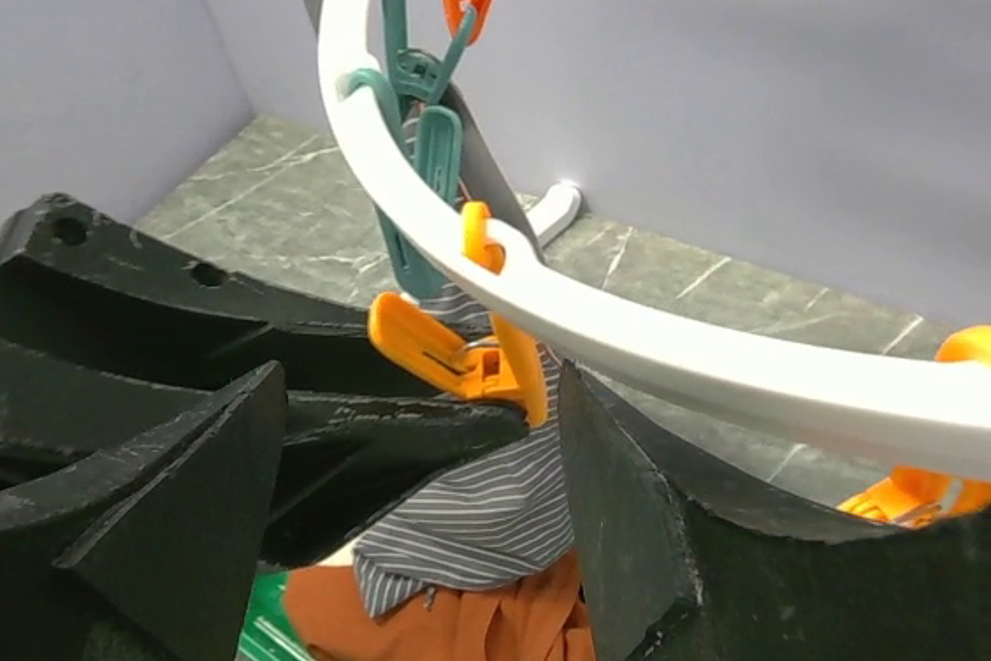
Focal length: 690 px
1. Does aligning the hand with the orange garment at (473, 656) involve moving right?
yes
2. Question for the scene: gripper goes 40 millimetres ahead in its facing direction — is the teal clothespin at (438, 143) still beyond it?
yes
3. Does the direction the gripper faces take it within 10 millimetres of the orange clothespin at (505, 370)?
no
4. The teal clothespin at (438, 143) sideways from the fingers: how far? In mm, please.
right: 4
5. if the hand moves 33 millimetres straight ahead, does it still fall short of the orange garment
no
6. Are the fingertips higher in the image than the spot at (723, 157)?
no
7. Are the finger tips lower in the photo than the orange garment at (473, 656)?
no
